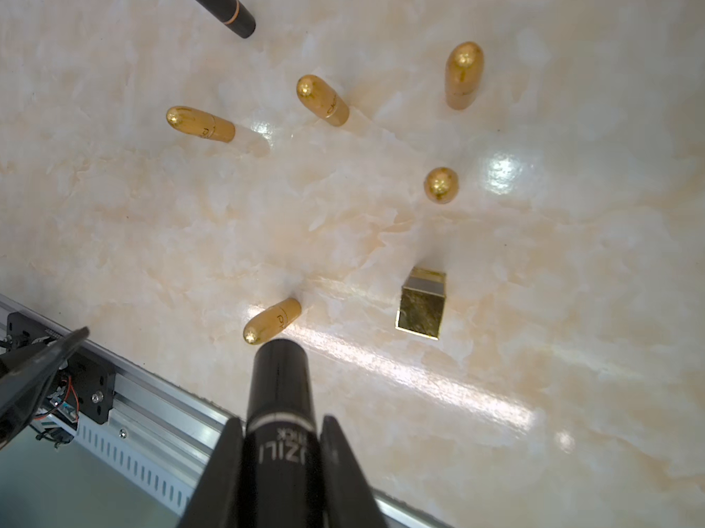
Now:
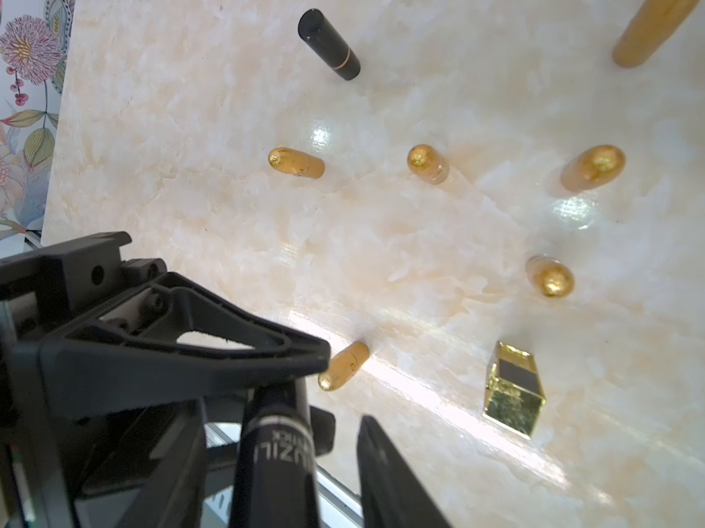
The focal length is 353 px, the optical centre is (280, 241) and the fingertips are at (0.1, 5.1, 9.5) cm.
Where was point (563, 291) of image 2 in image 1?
[447, 189]
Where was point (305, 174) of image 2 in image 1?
[213, 136]
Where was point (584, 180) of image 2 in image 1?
[456, 85]
